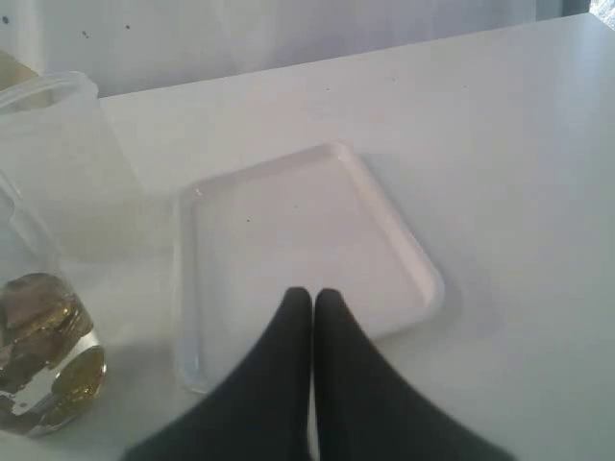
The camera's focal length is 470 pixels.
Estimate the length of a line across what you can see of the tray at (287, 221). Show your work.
True span ~ 19.0 cm
Edges: (176, 294), (404, 223)
Span in pixels = sqrt((404 - 176)**2 + (294 - 223)**2) = 239 px
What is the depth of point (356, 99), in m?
0.579
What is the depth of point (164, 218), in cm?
46.0
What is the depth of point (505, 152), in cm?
45.3
